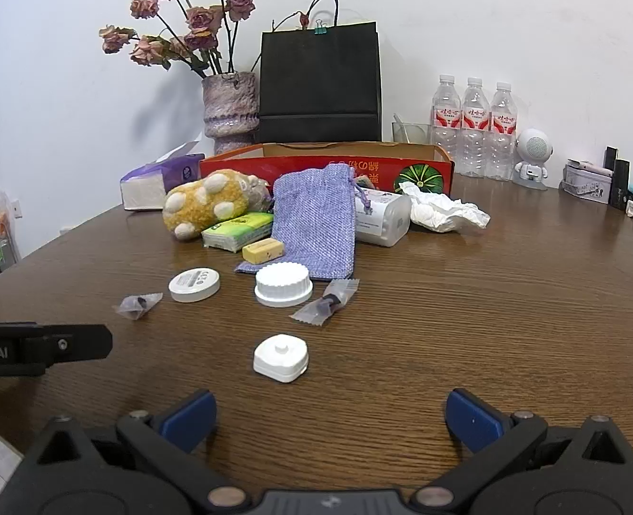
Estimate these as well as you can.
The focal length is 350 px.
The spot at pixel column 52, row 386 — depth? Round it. 17cm
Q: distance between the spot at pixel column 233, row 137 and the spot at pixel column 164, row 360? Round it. 68cm
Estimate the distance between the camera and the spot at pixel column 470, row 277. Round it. 27cm
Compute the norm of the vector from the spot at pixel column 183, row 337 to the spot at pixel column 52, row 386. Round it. 10cm
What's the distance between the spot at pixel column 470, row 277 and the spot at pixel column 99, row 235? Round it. 49cm
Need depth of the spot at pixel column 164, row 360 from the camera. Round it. 19cm
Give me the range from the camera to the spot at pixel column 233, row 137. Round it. 77cm
